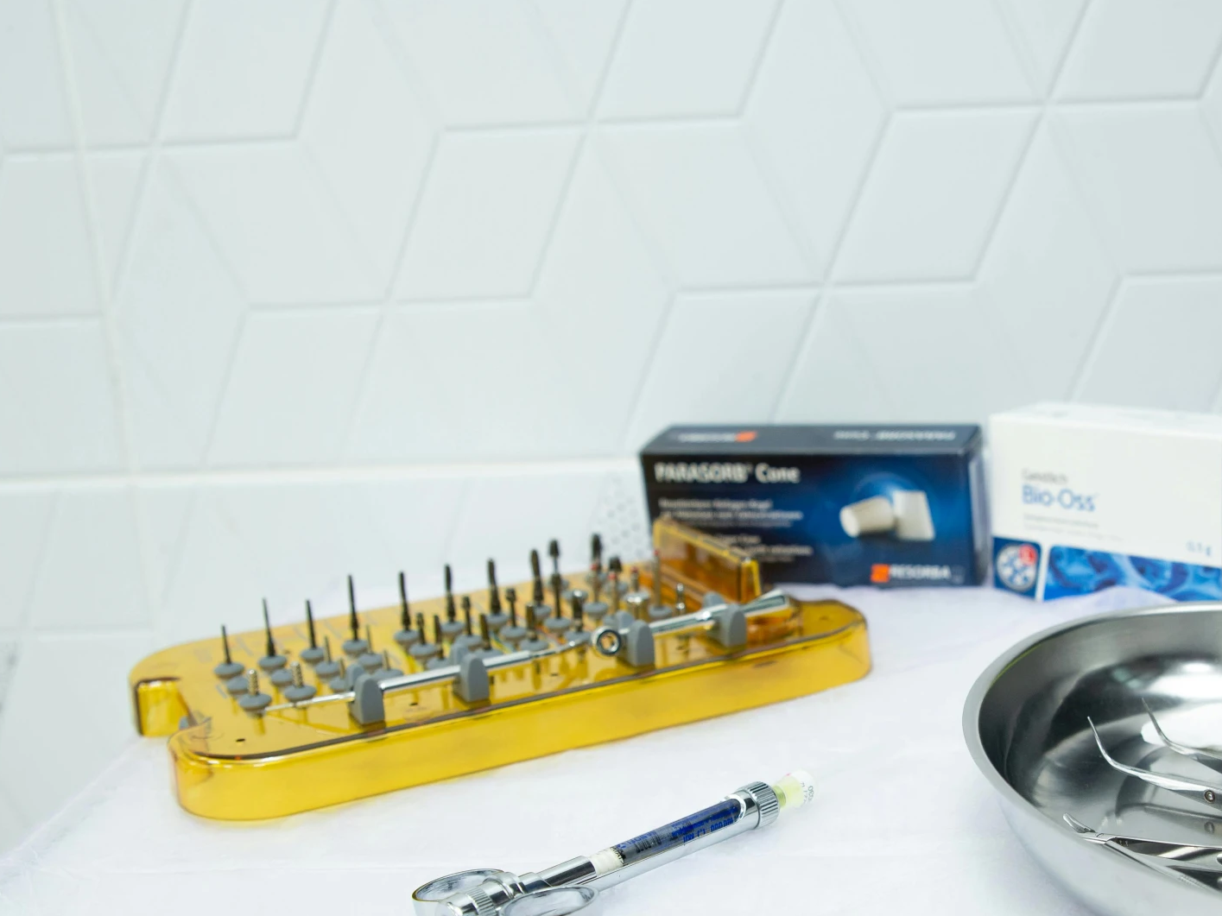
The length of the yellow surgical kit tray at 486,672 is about 23.7 cm.
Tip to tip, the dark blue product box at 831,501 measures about 13.4 cm.
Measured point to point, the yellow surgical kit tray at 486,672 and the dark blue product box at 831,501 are 17.5 cm apart.
